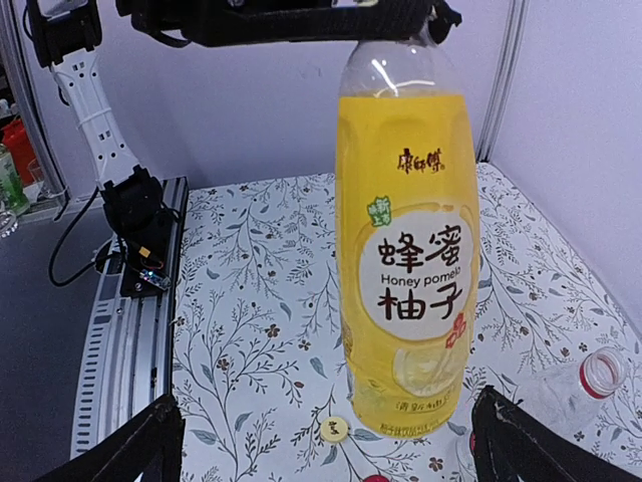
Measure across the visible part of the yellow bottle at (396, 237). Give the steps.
Actual size ≈ 5.4 cm
Opposite edges: (337, 237), (478, 237)
Size in the image = 478 - 337 = 141 px
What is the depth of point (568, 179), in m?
0.557
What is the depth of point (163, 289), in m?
0.456
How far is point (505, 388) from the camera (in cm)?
35.9
